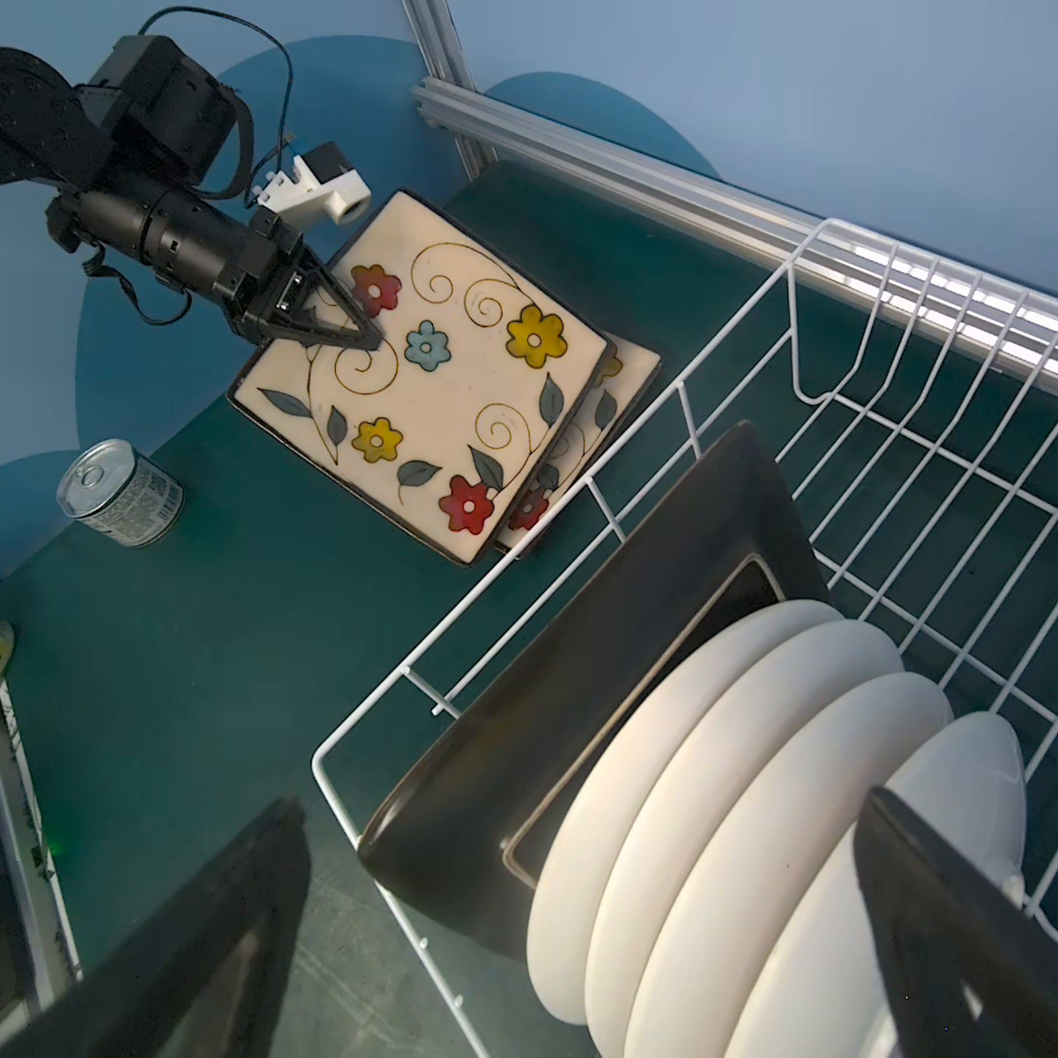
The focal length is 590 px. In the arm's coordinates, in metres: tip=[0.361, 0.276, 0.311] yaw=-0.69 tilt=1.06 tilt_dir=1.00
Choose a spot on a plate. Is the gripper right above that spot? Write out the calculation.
Plate: pixel (795, 809)
Where the gripper would land: (641, 858)
Offset right in the image: about 0.050 m
Offset up in the image: about 0.012 m
Image right, in the arm's axes = (cos(yaw), sin(yaw)) = (cos(-0.69), sin(-0.69)) = (0.771, -0.637)
Image up, in the arm's axes = (-sin(yaw), cos(yaw)) = (0.637, 0.771)
Move = offset right * image right + offset up * image up = 0.050 * (0.771, -0.637) + 0.012 * (0.637, 0.771) = (0.046, -0.023) m
Goal = tip + move = (0.361, 0.276) + (0.046, -0.023) = (0.407, 0.253) m
Distance to move = sqrt(0.046^2 + (-0.023)^2) = 0.051 m
Lined up (within 0.02 m)? 0.051 >= 0.02, so no
